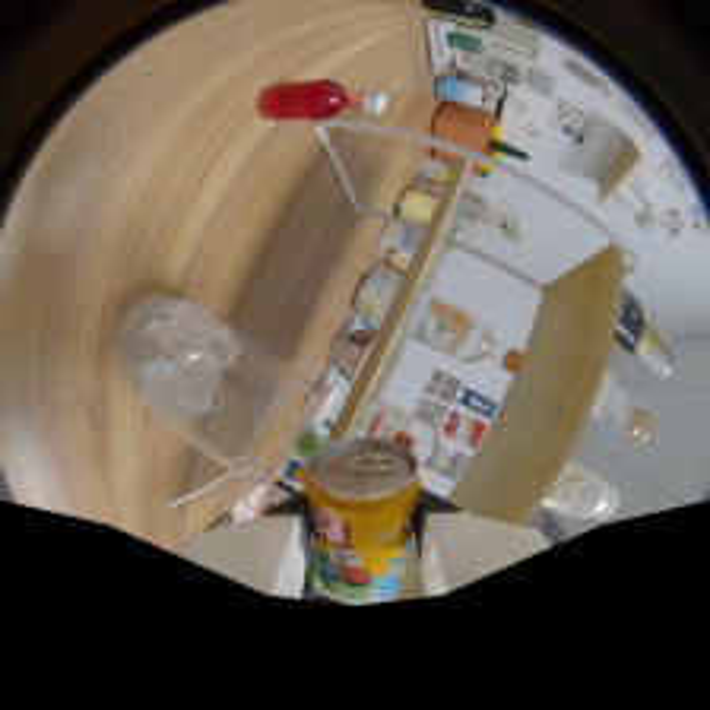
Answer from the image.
Along the camera's viewing axis, the two-tier wooden shelf at (559,353) is two hundred twenty-seven millimetres out.
Measured from the camera, the wooden table at (191,175) is one hundred thirty-two millimetres away.
The range from the camera to the surface at (229,534) is seventy-four millimetres.
The estimated depth of the surface at (210,375) from the camera is one hundred thirteen millimetres.
From the lens, the surface at (473,347) is about one hundred eighty-three millimetres away.
From the viewpoint of this photo, the surface at (280,296) is three hundred thirty-one millimetres away.
